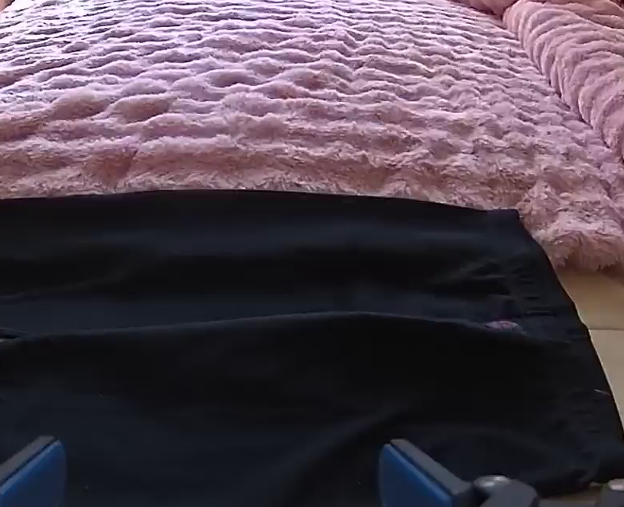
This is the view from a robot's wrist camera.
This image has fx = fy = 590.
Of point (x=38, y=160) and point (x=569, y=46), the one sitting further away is point (x=569, y=46).
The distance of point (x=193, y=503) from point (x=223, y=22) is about 103.2 centimetres.
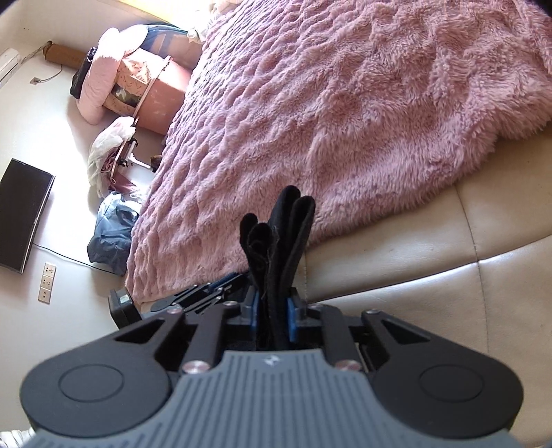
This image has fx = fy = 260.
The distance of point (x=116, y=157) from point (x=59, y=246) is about 73.7 centimetres.
